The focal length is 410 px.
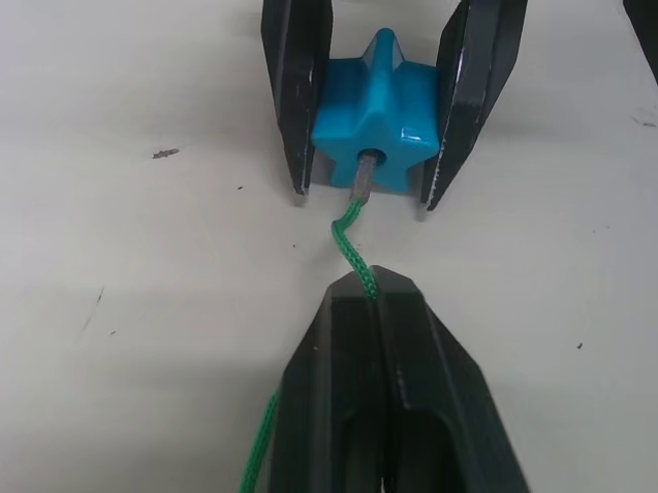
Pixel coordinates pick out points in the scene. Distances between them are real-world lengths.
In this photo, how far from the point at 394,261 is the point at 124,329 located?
67mm

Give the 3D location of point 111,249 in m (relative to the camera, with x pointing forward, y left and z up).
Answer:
(0.103, 0.055, -0.001)

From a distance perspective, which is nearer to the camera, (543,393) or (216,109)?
(543,393)

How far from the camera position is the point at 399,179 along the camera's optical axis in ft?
0.365

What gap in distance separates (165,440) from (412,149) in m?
0.085

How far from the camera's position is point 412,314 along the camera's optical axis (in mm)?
71

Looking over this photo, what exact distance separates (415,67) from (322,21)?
0.092 ft

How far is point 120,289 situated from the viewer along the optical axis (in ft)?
0.321

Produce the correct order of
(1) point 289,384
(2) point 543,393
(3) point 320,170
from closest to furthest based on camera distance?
1. (1) point 289,384
2. (2) point 543,393
3. (3) point 320,170

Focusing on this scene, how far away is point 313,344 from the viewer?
69 mm

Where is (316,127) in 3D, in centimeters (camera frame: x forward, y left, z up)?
(10.1, 0.3, 3.0)

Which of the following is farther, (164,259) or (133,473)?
(164,259)

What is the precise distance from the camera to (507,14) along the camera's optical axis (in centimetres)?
9.4

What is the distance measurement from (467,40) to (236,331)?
0.282ft

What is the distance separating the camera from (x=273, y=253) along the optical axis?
0.344 feet

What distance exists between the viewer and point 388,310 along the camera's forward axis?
73 millimetres

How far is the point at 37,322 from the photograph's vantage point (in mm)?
93
